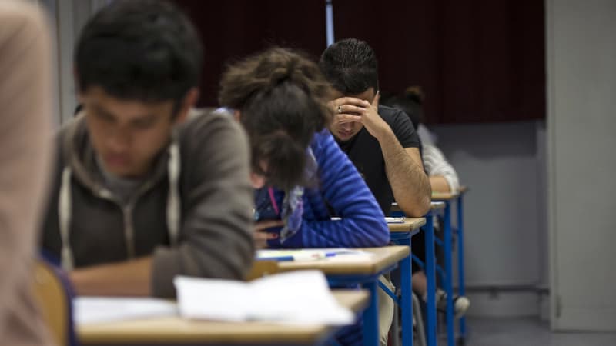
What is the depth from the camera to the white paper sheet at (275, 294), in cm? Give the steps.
Edges: (178, 310), (353, 314)
Physical size across the view ≈ 24.4 cm
Apparent size = √((353 − 178)² + (314 − 310)²) = 175 px
Focal length ≈ 1830 px
Distance = focal length × physical size / apparent size = 1830 × 24.4 / 175 = 255.2 cm
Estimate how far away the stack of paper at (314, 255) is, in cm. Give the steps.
Edges: (256, 256), (371, 254)
Physical size across the view ≈ 26.5 cm
Apparent size = √((371 − 256)² + (256 − 254)²) = 115 px
Distance = focal length × physical size / apparent size = 1830 × 26.5 / 115 = 421.7 cm
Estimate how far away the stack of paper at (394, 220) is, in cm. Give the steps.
Edges: (384, 218), (405, 218)
Physical size across the view ≈ 6.7 cm
Apparent size = 405 − 384 = 21 px
Distance = focal length × physical size / apparent size = 1830 × 6.7 / 21 = 583.9 cm
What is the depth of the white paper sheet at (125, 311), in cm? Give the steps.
Edges: (72, 310), (177, 310)
Physical size across the view ≈ 14.8 cm
Apparent size = 177 − 72 = 105 px
Distance = focal length × physical size / apparent size = 1830 × 14.8 / 105 = 257.9 cm
